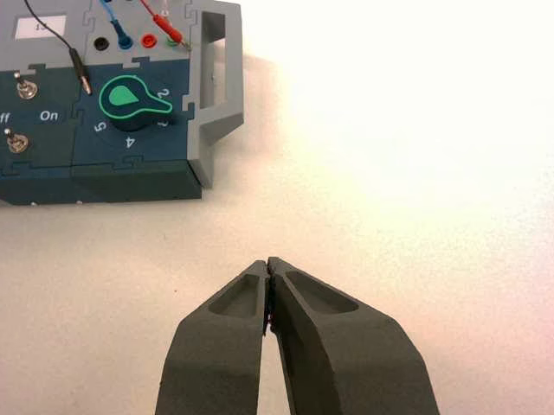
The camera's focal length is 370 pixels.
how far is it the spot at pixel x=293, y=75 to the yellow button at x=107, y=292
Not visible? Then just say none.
none
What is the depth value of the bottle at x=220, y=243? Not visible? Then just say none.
none
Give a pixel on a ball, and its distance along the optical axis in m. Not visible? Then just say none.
none
i need the depth for the teal-green teardrop-shaped knob at x=131, y=102
Not visible? Then just say none.
0.291 metres.
